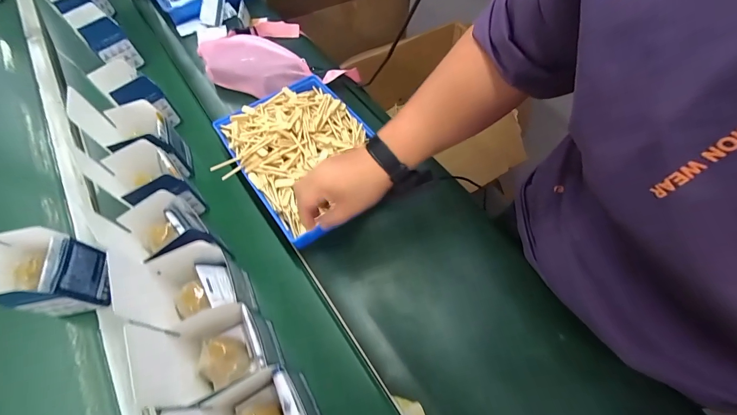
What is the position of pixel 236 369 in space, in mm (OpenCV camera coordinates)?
(-155, 190, 378)

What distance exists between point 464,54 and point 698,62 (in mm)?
235

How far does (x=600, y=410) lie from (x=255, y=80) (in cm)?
80.8

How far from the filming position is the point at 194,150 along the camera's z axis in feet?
2.71

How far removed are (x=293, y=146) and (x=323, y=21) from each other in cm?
78.1

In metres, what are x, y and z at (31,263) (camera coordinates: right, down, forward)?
(-0.450, 0.075, 0.428)

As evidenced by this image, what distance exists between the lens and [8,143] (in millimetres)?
1084

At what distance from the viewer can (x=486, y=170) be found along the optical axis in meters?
0.89

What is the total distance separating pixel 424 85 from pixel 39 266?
22.00 inches

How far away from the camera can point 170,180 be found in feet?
1.56

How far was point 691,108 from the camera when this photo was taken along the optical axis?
0.16 metres

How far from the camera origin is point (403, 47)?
1.12 m

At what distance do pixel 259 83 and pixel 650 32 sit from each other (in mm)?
672

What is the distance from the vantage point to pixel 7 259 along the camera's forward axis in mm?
428

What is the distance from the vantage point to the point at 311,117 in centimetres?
61.0

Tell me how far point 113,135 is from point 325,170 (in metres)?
0.52

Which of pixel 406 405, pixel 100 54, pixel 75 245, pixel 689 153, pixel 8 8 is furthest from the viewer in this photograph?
pixel 8 8

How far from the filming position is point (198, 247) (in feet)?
1.36

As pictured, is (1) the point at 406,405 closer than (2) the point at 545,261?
Yes

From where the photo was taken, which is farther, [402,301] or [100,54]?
[100,54]

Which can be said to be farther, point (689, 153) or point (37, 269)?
point (37, 269)

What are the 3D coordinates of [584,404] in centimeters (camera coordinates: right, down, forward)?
(28.1, 25.6, 41.8)

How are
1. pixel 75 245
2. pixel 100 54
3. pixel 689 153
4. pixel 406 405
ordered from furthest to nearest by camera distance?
pixel 100 54, pixel 75 245, pixel 406 405, pixel 689 153
